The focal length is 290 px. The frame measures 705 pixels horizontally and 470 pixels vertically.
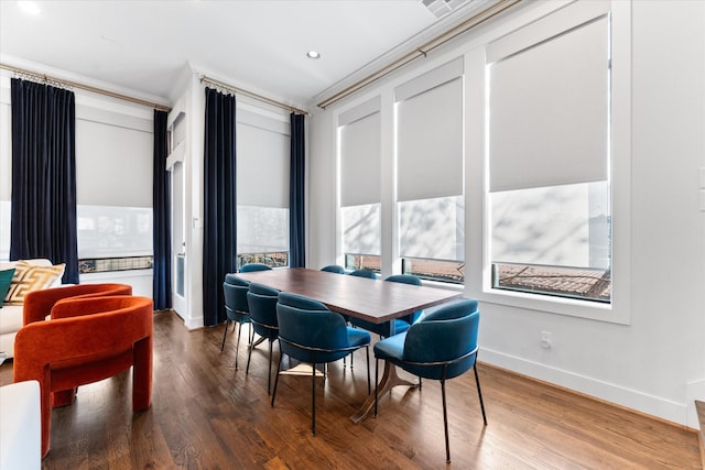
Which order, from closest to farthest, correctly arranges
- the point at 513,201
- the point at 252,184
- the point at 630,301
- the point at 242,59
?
the point at 630,301, the point at 513,201, the point at 242,59, the point at 252,184

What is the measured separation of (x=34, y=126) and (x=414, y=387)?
538 centimetres

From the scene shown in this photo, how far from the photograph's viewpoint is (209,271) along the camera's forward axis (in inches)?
158

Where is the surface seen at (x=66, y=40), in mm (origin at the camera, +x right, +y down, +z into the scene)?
(-3227, -2201, 3322)

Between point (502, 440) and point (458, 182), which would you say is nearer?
point (502, 440)

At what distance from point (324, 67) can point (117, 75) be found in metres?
2.88

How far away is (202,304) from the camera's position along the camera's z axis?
404 cm

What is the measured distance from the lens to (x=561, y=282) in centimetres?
256

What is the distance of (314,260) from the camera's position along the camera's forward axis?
520cm

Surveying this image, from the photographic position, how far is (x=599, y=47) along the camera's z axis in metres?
2.29

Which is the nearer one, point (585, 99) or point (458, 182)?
point (585, 99)

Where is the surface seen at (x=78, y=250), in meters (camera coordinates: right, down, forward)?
(-3.84, 0.22, 4.13)

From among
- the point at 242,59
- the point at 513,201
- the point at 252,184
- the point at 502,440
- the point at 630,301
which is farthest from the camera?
the point at 252,184

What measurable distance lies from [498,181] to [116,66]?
494cm

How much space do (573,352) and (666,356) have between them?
533 millimetres

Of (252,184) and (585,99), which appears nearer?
(585,99)

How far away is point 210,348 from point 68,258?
2466 mm

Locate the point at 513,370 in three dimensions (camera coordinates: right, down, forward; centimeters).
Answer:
(148, 124, 270)

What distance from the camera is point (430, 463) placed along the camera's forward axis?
1.61m

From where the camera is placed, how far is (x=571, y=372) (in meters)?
2.39

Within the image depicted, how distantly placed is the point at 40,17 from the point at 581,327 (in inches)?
229

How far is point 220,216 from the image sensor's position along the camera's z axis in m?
4.14

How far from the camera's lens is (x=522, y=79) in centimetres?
270
